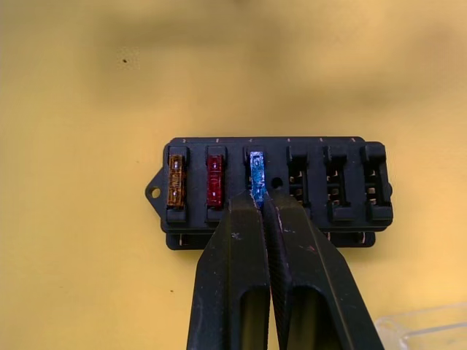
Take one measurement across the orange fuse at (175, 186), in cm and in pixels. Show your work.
Real span ~ 2.1 cm
Endpoints: (175, 208), (177, 154)
Span in the image = sqrt((177 - 175)**2 + (208 - 154)**2) = 54 px
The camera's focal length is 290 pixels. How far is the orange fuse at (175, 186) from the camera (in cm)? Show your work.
Depth = focal length * real span / span in the image = 290 * 2.1 / 54 = 11.3 cm
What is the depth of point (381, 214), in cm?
10.7
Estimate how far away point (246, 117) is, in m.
0.152
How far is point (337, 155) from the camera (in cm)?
11.2
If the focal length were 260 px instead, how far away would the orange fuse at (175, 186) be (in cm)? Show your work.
Depth = focal length * real span / span in the image = 260 * 2.1 / 54 = 10.1 cm
